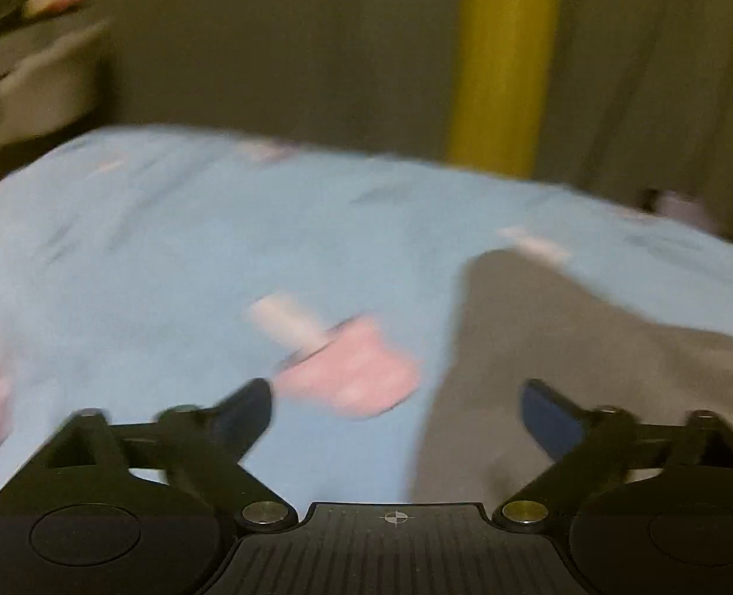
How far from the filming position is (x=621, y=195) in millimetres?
1213

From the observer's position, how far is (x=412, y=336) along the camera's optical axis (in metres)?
0.379

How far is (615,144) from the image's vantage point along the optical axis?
1.133 meters

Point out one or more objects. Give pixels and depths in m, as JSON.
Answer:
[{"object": "light blue bedsheet", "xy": [158, 254], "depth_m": 0.442}, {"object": "grey pants", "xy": [600, 360], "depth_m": 0.315}, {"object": "yellow strip", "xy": [502, 25], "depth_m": 0.995}]

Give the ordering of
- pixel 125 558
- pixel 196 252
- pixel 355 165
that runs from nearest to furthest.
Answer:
1. pixel 125 558
2. pixel 196 252
3. pixel 355 165

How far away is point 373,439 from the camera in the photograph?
0.995 feet

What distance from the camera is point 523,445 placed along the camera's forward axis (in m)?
0.266

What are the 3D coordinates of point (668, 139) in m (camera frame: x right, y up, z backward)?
(0.919, 0.478, -1.060)

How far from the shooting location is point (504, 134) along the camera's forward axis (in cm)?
117.3

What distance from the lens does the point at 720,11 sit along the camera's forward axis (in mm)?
749

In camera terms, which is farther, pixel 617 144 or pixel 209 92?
pixel 209 92

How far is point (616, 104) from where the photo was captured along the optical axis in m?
1.064

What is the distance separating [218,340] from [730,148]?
148.4cm

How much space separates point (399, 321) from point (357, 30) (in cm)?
109.4

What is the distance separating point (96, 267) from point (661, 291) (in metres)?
0.653

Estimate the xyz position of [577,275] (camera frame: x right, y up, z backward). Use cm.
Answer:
(23.7, 2.4, -45.9)

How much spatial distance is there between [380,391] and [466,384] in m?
0.067

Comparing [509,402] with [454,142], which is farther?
[454,142]
